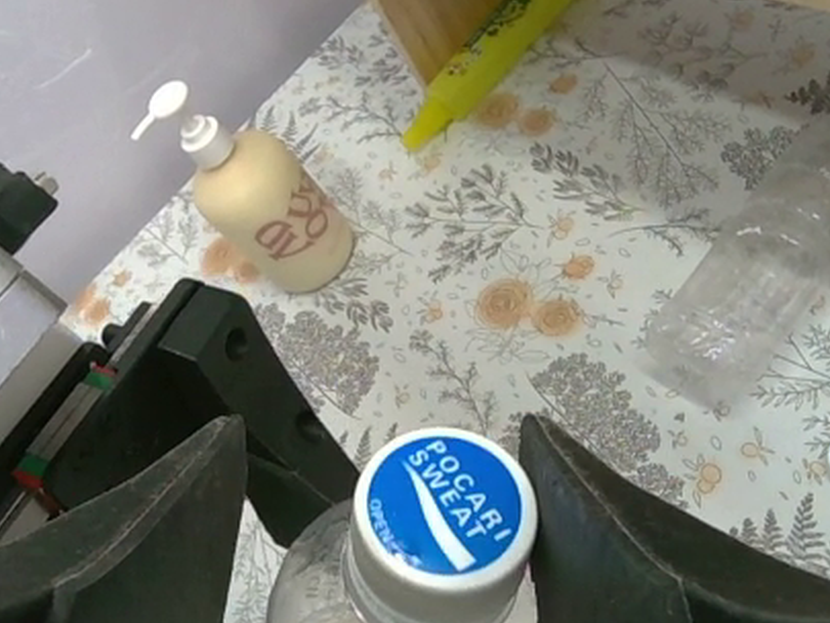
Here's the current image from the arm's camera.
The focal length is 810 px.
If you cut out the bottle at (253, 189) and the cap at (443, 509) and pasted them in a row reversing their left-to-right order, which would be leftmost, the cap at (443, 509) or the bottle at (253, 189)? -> the cap
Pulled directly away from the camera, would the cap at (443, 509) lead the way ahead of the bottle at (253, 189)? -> no
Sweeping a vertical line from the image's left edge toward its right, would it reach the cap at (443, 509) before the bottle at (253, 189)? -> no
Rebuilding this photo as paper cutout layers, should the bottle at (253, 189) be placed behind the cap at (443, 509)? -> yes
